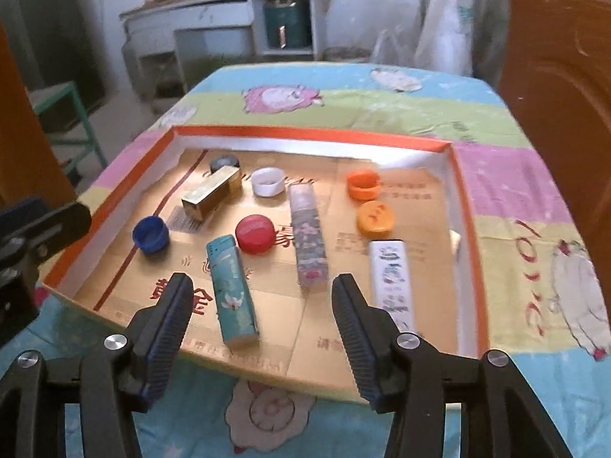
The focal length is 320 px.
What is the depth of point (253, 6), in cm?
142.7
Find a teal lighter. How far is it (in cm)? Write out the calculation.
Pixel: (232, 296)
Endpoints: (214, 295), (248, 288)
Size in the image = √((248 - 214)² + (295 - 288)²) = 35 px
Real size ≈ 2.3 cm
Distance from the camera = focal length × real size / size in the image = 320 × 2.3 / 35 = 21.0 cm
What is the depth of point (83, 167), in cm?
168.2
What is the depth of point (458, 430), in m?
0.113
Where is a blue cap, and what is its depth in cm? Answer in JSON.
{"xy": [149, 234], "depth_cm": 25.1}
